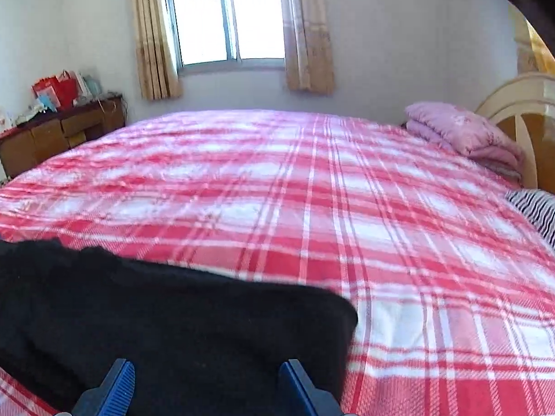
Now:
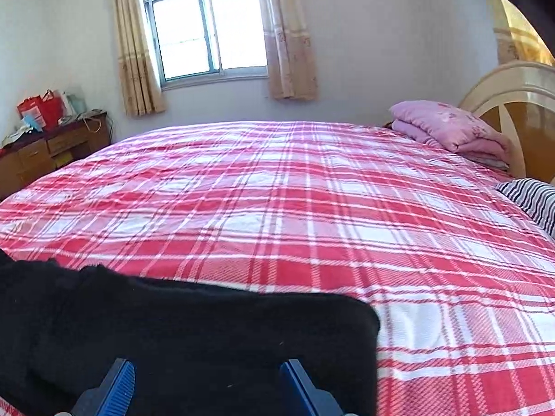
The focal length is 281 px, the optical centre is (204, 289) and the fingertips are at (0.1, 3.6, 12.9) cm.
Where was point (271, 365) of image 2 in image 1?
[255, 354]
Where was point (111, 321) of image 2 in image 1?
[103, 299]
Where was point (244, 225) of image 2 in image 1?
[241, 213]
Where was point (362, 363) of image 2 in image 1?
[334, 356]
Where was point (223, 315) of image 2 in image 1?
[206, 298]
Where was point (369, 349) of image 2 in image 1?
[344, 343]
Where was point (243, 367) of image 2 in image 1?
[230, 353]
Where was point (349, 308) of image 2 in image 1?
[330, 301]
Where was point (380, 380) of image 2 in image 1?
[350, 374]
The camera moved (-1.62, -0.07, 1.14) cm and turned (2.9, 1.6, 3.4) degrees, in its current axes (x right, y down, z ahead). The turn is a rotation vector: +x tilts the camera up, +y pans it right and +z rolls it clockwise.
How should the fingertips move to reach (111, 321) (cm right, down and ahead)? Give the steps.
Same point in image 1: (103, 299)
Lens distortion: small
Corrected for the turn = (103, 299) rotated by (-2.9, -1.6, -3.4) degrees = (95, 320)
Parallax in x = 95 - 111 = -16 px
Pixels from centre = 95 - 204 = -109 px
Depth = (focal length * move right - pixels from centre * move ahead) / parallax = (281 * (-1.62) - (-109) * 1.14) / (-16) = (-455.22 - (-124.26)) / (-16) = -330.96 / (-16) = 20.7 cm
Right of the camera ~ -7.2 cm
Down from the camera ~ 2.5 cm
From the fingertips = (right, down, depth) - fingertips = (-7.2, 2.5, 20.7) - (0.1, 3.6, 12.9) = (-7.3, -1.1, 7.8) cm
Between the fingers? no
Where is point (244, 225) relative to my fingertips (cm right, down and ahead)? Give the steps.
Same point in image 1: (241, 213)
Lens distortion: small
Corrected for the turn = (241, 213) rotated by (-2.9, -1.6, -3.4) degrees = (229, 226)
Parallax in x = 229 - 244 = -15 px
Pixels from centre = 229 - 204 = 25 px
Depth = (focal length * move right - pixels from centre * move ahead) / parallax = (281 * (-1.62) - 25 * 1.14) / (-15) = (-455.22 - 28.5) / (-15) = -483.72 / (-15) = 32.2 cm
Right of the camera ~ 4.7 cm
Down from the camera ~ -7.6 cm
From the fingertips = (right, down, depth) - fingertips = (4.7, -7.6, 32.2) - (0.1, 3.6, 12.9) = (4.6, -11.2, 19.3) cm
Between the fingers? no
